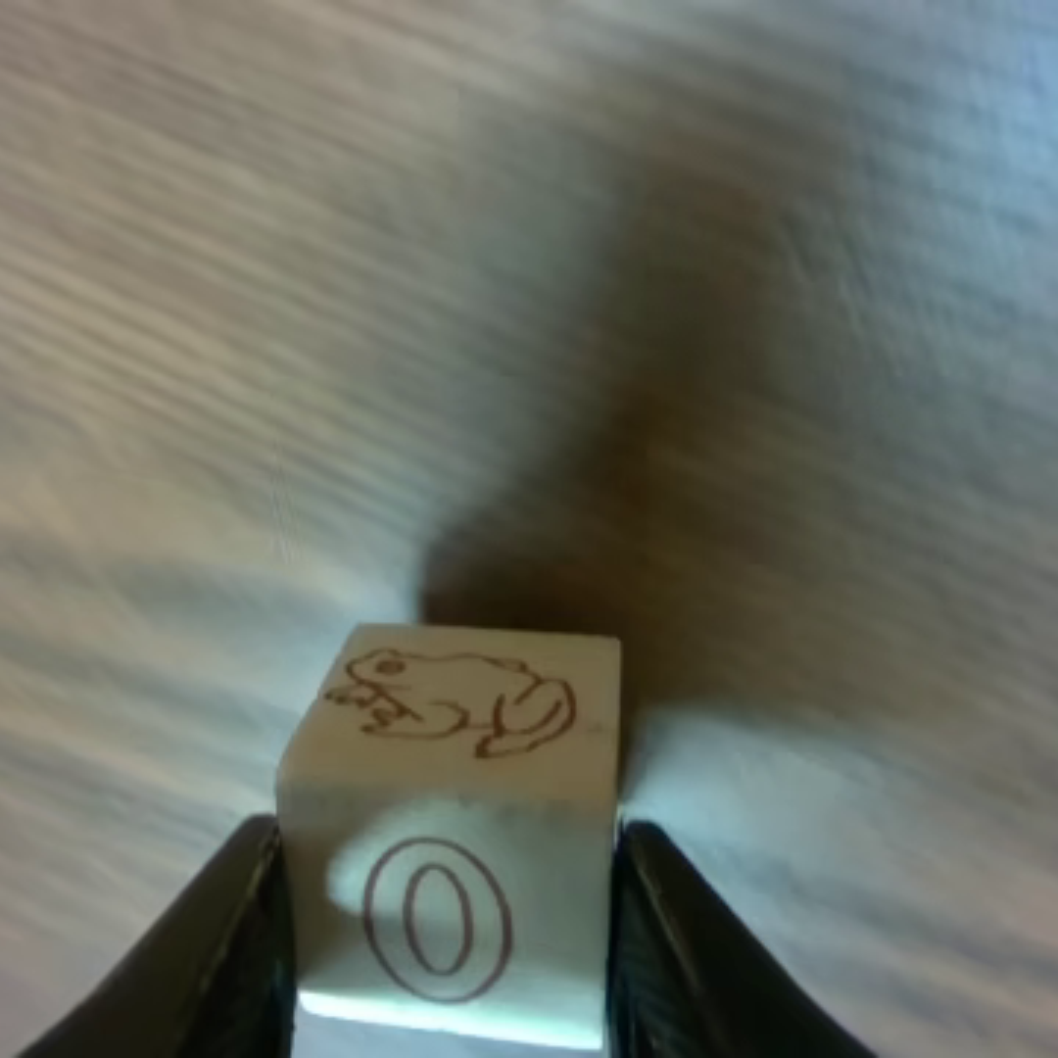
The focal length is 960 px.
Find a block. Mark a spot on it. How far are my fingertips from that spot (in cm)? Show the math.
Where the fingertips would meet: pixel (448, 875), depth ≈ 9.5 cm
Block: pixel (448, 762), depth ≈ 8.8 cm
Forward = object depth − fingertip depth = 8.8 − 9.5 = -0.7 cm
Right of the fingertips ≈ 0.0 cm
Down from the fingertips ≈ -1.3 cm
Total distance = √(forward² + right² + down²) = √((-0.7)² + 0.0² + (-1.3)²) = 1.5 cm
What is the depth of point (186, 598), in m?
0.129
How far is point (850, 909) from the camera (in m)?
0.113
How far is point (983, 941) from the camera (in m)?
0.110
